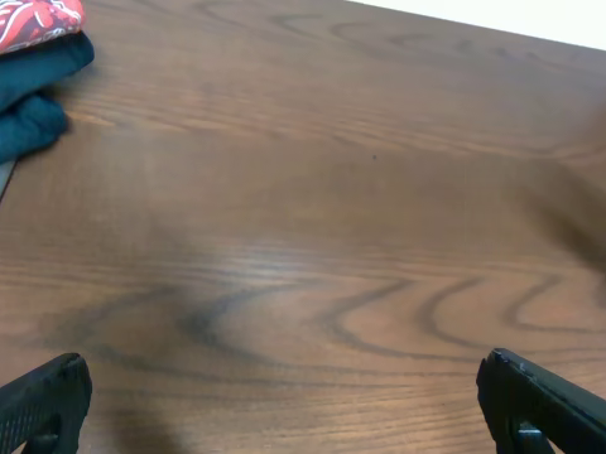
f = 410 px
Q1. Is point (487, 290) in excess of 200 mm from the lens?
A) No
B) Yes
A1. B

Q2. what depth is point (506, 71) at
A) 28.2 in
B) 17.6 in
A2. A

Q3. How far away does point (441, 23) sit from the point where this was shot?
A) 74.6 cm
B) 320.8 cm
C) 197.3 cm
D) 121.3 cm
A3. A

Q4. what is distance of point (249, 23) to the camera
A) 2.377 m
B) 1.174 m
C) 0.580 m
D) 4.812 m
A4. C

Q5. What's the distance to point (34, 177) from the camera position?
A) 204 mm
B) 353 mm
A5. B

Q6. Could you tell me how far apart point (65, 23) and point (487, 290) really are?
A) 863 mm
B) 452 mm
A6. B

